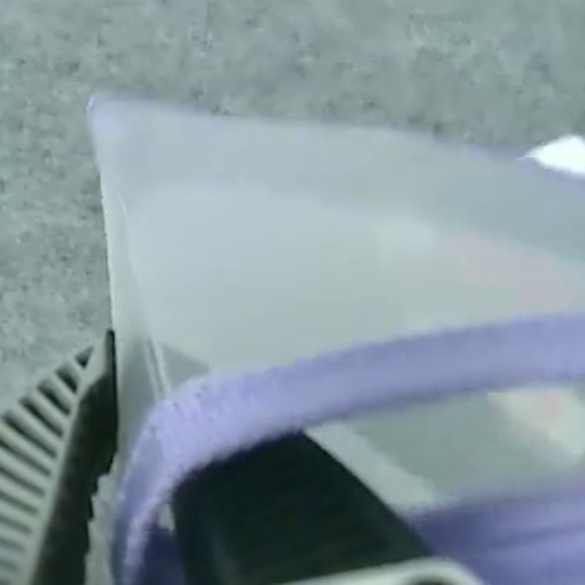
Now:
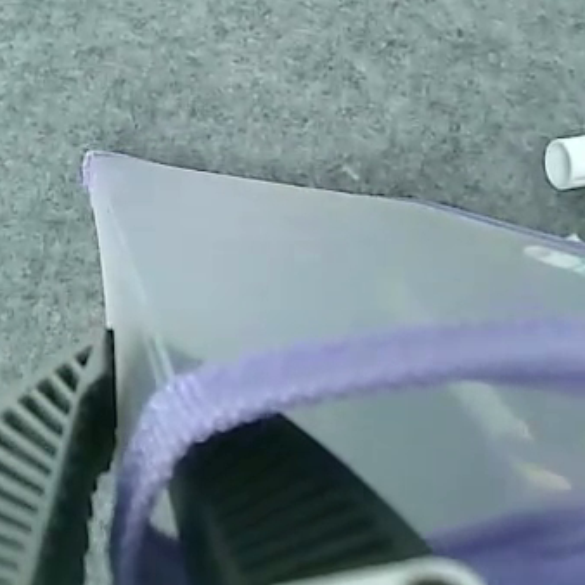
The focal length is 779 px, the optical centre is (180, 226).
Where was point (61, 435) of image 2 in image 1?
on the gripper
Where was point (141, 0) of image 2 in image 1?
out of view
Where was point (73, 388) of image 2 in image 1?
on the gripper
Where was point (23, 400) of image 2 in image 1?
on the gripper
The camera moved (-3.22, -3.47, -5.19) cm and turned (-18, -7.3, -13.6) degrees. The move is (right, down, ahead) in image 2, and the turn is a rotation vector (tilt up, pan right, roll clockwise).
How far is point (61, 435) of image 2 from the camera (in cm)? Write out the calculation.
Same point in image 1: it moves with the camera, so can't triangulate
Depth ≈ 10.9 cm
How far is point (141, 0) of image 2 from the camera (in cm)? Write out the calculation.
Same point in image 1: out of view, so can't triangulate
Depth ≈ 33.3 cm
